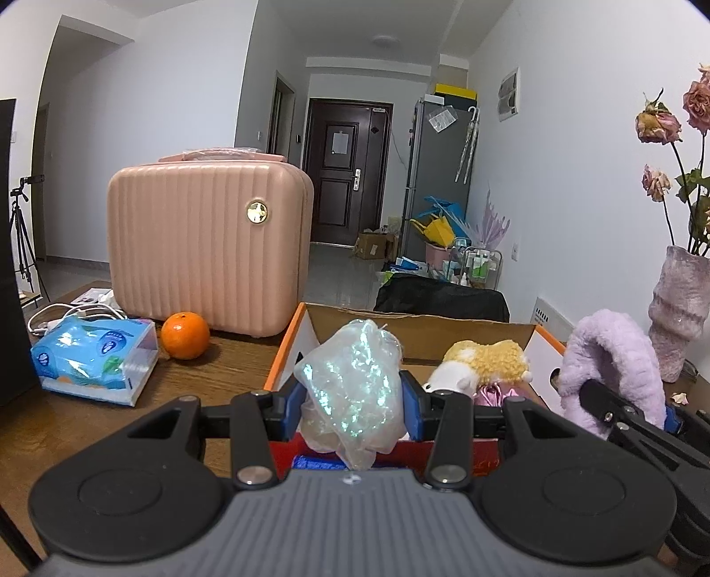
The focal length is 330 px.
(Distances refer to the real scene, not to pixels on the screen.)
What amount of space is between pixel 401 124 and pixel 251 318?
14.718 ft

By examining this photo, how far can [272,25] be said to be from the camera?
7.548 ft

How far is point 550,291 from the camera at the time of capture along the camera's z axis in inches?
50.56

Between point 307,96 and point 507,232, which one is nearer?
point 507,232

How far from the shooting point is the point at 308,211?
458mm

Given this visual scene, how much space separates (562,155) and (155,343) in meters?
1.599

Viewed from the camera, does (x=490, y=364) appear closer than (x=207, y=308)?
Yes

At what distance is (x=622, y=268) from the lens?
0.802 m

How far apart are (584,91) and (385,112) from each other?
3.646 meters

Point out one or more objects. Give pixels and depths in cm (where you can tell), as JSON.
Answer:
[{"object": "tissue pack", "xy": [95, 362], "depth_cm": 25.3}, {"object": "orange", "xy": [185, 335], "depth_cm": 35.7}, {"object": "cardboard box", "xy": [426, 329], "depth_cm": 41.9}, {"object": "shimmery pouch", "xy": [352, 390], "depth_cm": 12.5}, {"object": "pink suitcase", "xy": [209, 248], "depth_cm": 39.2}, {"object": "table", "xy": [67, 426]}]

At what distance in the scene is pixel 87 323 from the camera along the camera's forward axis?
0.950 ft

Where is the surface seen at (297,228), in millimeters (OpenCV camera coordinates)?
(-70, -85, 405)

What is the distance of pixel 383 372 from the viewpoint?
13.1 cm

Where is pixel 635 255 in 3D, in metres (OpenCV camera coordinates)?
(0.864, -0.126, 0.738)

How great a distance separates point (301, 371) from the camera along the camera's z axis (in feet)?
0.427

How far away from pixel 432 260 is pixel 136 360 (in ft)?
8.389

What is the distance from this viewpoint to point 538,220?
1444 mm

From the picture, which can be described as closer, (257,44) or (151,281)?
(151,281)
